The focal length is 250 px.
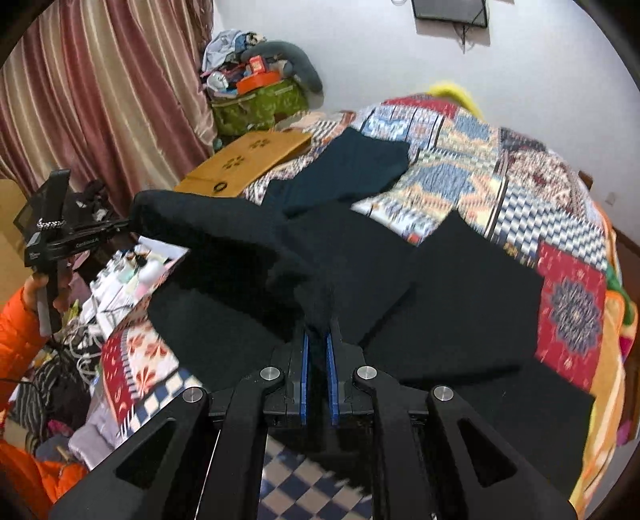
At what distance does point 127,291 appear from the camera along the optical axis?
0.613 metres

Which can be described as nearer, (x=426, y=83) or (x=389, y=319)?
(x=389, y=319)

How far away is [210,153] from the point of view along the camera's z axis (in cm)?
154.8

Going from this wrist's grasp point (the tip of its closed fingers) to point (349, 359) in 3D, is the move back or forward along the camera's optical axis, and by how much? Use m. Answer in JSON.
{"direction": "back", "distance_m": 0.046}

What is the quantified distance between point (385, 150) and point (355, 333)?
1.626ft

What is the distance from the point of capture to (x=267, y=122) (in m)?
1.370

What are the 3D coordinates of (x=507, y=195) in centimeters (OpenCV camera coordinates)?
(33.1, -12.0, 31.0)

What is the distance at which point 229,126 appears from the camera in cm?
153.1

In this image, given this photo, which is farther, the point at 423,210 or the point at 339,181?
the point at 339,181

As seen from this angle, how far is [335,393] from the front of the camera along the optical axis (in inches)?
2.68

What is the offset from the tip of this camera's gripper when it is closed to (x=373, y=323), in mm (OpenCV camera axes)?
(42, 4, 38)

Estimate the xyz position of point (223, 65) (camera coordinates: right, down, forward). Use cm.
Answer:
(-67.7, -152.9, 133.9)

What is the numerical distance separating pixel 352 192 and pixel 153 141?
153.5 centimetres

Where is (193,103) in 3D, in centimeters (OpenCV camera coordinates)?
(-85.8, -116.9, 135.3)

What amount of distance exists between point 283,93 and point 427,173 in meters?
1.439

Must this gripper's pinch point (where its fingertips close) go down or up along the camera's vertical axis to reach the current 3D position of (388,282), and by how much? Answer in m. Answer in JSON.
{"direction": "up", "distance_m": 0.024}

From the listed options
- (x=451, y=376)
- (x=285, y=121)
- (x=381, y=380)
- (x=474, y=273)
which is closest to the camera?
(x=381, y=380)

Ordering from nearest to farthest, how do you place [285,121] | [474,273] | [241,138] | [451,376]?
[451,376] → [474,273] → [241,138] → [285,121]

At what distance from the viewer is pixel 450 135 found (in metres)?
0.507

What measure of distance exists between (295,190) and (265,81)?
4.132 feet

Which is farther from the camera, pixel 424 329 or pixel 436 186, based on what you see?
pixel 436 186

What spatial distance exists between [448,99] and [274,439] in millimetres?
1604

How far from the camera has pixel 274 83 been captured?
125.8cm

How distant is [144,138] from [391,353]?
1.740m

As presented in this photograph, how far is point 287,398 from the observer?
0.067 meters

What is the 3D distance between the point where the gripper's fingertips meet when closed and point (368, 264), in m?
0.099

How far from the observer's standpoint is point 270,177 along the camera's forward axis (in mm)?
533
